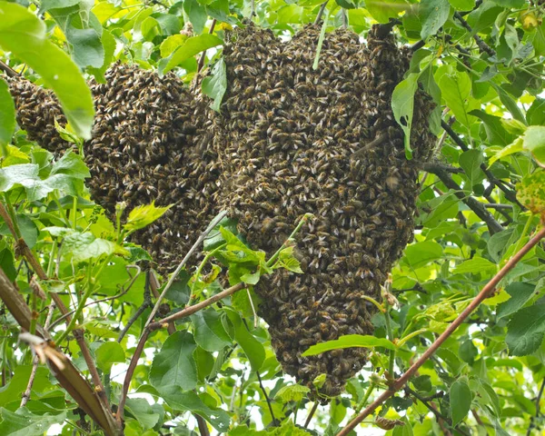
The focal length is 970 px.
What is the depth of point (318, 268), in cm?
95.4
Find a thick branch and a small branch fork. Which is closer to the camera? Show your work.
Thick branch: pixel (470, 202), depth ~ 110.2 cm
Small branch fork: pixel (167, 320), depth ~ 88.5 cm
Comparison: 88.5 < 110.2
Closer to the camera: small branch fork
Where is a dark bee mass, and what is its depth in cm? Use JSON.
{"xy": [270, 173], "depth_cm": 98.1}
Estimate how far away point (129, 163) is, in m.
1.026
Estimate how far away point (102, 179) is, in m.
1.037
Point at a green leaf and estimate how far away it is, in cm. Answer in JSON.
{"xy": [350, 343], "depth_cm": 81.5}
